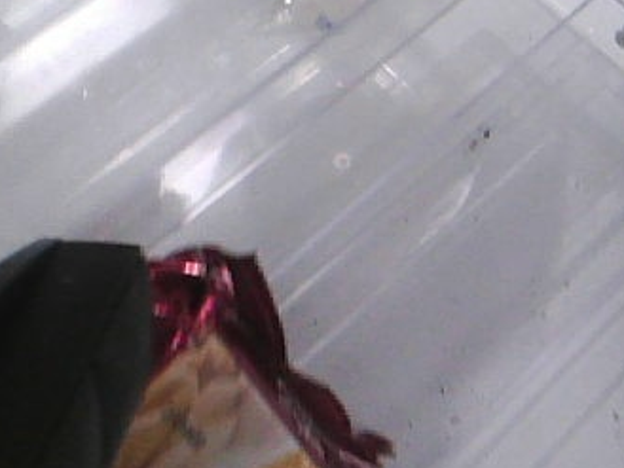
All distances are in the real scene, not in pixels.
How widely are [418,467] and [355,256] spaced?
0.241 feet

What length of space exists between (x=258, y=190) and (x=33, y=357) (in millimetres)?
258

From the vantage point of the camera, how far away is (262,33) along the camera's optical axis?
37.4 centimetres

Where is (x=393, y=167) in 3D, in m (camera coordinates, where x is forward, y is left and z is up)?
(0.348, -0.030, 0.025)

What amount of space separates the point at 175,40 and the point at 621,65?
17.9 cm

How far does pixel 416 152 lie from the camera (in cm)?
35.0

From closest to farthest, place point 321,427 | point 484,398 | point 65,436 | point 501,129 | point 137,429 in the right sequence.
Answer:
1. point 65,436
2. point 137,429
3. point 321,427
4. point 484,398
5. point 501,129

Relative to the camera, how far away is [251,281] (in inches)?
8.18

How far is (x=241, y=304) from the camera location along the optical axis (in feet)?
0.683

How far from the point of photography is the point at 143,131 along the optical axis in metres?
0.362

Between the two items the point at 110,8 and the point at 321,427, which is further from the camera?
the point at 110,8

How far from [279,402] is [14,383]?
14.6 cm

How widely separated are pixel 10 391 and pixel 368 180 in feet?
0.870

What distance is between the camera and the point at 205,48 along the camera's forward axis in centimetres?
37.3

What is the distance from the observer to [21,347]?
0.094 metres

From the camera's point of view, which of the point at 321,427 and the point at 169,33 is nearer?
the point at 321,427

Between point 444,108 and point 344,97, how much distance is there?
4.0 cm

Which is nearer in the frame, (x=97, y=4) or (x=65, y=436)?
(x=65, y=436)

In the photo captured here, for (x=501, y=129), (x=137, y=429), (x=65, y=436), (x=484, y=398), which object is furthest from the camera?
(x=501, y=129)

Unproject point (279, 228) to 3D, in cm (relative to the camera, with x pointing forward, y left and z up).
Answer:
(34.4, 1.2, 0.2)

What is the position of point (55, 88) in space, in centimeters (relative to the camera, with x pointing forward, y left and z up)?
(37.3, 10.0, 5.8)

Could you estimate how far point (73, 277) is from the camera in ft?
0.348

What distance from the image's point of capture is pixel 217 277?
0.207 metres
